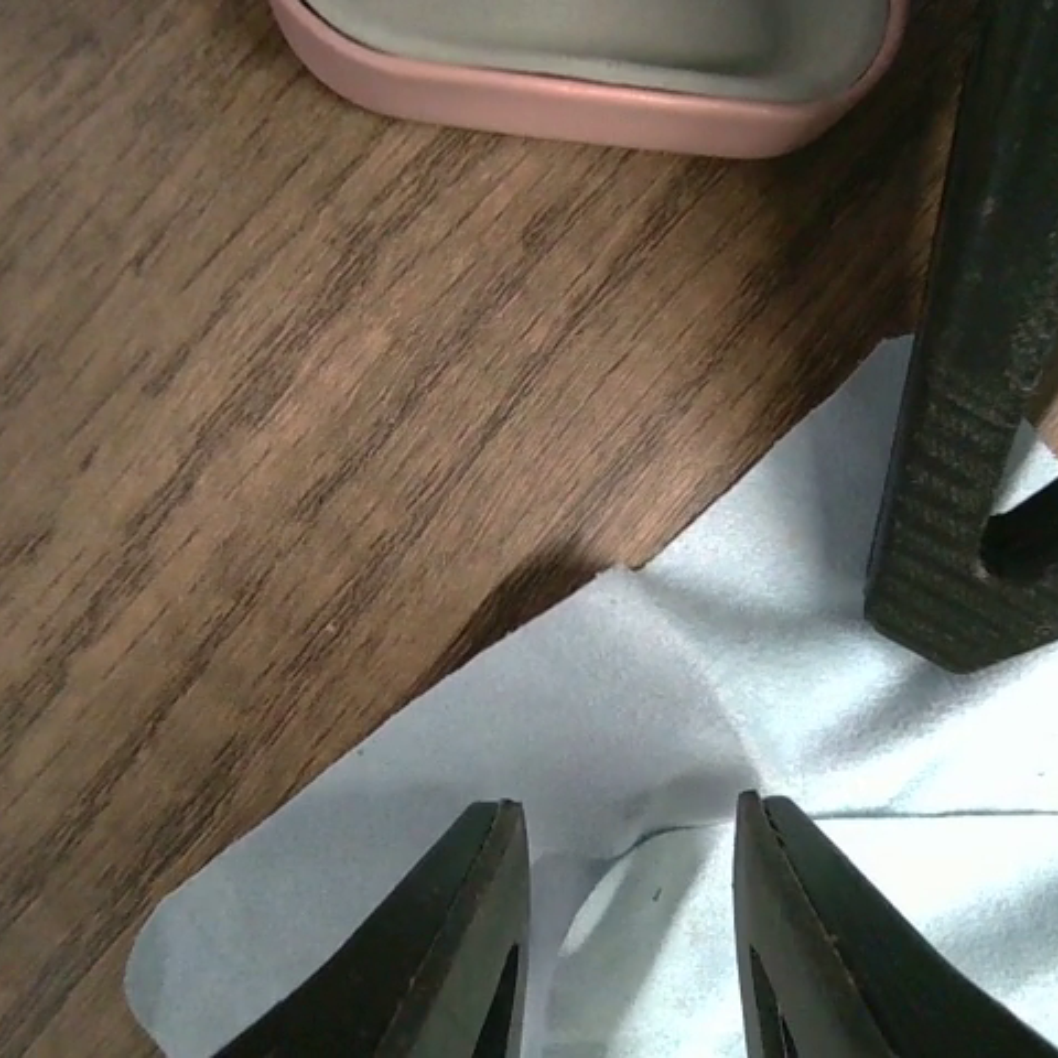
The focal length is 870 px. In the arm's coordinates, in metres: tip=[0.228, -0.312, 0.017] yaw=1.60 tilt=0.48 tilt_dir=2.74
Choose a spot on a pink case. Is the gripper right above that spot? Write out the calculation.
Pink case: at (494, 100)
Where the gripper would land: (616, 823)
Gap right in the image ~ -0.014 m
Gap up in the image ~ 0.079 m
Image right, in the arm's axes = (cos(yaw), sin(yaw)) = (cos(1.60), sin(1.60)) = (-0.029, 1.000)
Image up, in the arm's axes = (-sin(yaw), cos(yaw)) = (-1.000, -0.029)
Move = gap right * image right + gap up * image up = -0.014 * (-0.029, 1.000) + 0.079 * (-1.000, -0.029) = (-0.079, -0.016) m
New position = tip + move = (0.228, -0.312) + (-0.079, -0.016) = (0.149, -0.328) m
Length of the move = sqrt((-0.079)**2 + (-0.016)**2) = 0.081 m
Lined up (within 0.02 m)? 0.081 >= 0.02, so no
